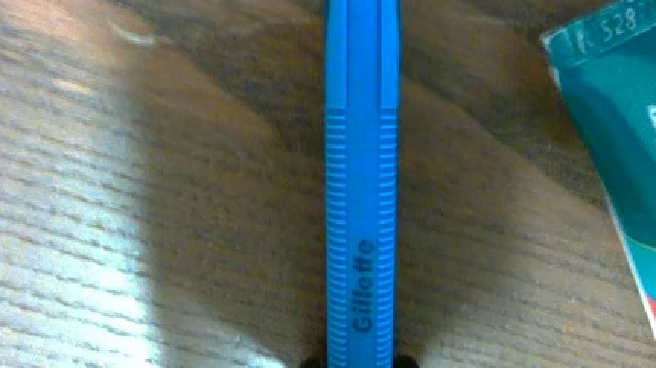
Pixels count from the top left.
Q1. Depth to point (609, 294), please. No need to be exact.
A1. 9 centimetres

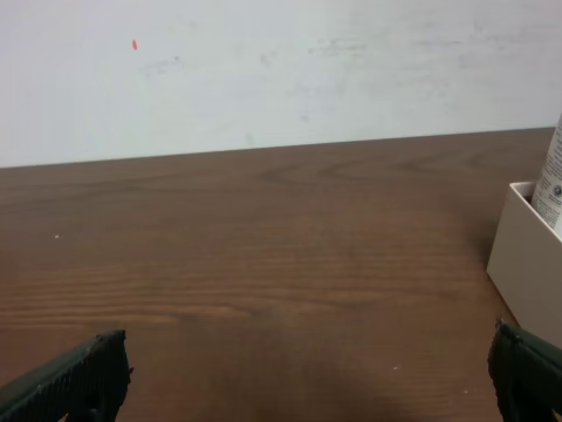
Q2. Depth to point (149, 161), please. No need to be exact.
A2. 61 centimetres

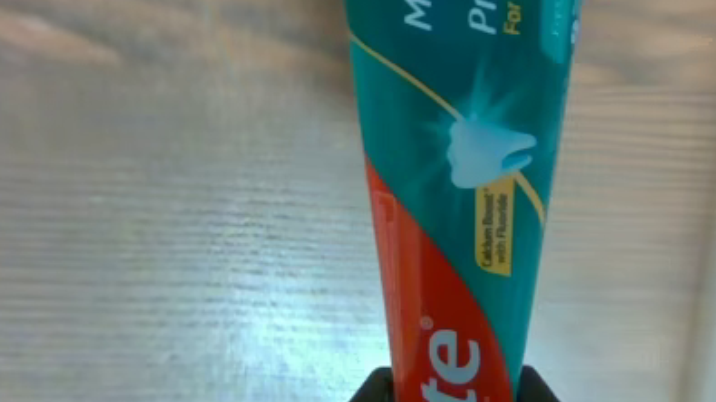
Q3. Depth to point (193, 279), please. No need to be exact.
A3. 21 centimetres

